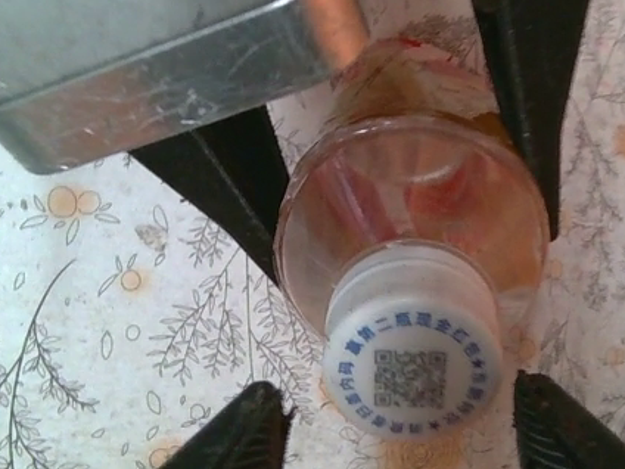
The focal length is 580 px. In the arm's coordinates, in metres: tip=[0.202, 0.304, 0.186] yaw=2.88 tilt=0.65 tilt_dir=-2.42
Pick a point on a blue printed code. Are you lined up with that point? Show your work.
Blue printed code: pixel (411, 362)
Going straight down, the gripper lands at: (398, 404)
Offset right in the picture ~ -0.001 m
Offset up in the picture ~ 0.008 m
Picture right, in the arm's axes = (cos(yaw), sin(yaw)) = (cos(2.88), sin(2.88)) = (-0.966, 0.259)
Picture up, in the arm's axes = (-sin(yaw), cos(yaw)) = (-0.259, -0.966)
Move = offset right * picture right + offset up * picture up = -0.001 * (-0.966, 0.259) + 0.008 * (-0.259, -0.966) = (-0.001, -0.008) m
New position = tip + move = (0.202, 0.304) + (-0.001, -0.008) = (0.201, 0.296) m
Length of the move = sqrt((-0.001)**2 + (-0.008)**2) = 0.008 m
Lined up (within 0.02 m)? 0.008 < 0.02, so yes
